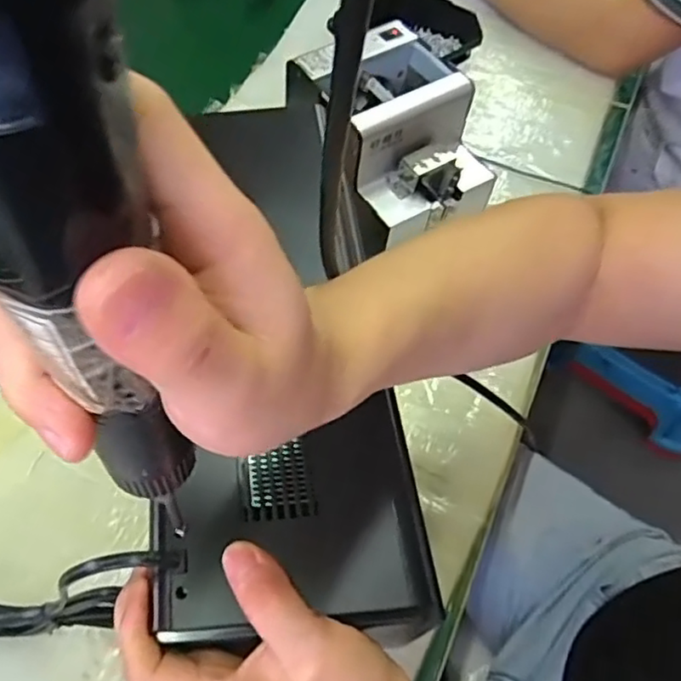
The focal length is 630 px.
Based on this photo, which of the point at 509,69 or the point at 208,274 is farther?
the point at 509,69

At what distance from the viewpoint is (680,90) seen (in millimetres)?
890

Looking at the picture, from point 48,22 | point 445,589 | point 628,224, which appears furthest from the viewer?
point 445,589

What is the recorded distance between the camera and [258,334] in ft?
0.524

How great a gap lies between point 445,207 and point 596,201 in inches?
9.57

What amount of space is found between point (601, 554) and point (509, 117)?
0.484 m

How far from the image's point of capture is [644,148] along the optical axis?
3.166ft

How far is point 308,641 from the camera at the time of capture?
0.887 ft

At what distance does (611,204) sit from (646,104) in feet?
2.282

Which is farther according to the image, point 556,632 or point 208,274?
point 556,632

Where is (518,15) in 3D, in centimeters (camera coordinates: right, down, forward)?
(23.0, -43.3, 85.6)

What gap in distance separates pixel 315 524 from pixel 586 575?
0.325 m

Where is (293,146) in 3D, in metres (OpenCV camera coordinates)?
(-0.040, -0.156, 0.498)

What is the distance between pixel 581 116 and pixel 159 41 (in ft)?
1.835

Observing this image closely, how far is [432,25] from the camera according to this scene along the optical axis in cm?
75.2

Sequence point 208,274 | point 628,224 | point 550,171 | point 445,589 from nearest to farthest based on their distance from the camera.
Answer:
point 208,274
point 628,224
point 445,589
point 550,171

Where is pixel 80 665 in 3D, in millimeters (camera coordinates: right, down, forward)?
(-185, 228, 432)

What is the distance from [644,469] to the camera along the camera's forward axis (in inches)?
57.73

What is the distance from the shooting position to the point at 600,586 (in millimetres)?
581

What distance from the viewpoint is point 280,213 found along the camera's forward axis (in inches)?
21.35

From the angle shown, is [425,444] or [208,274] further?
[425,444]

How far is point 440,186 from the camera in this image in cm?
58.7

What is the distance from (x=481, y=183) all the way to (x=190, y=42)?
20.74 inches
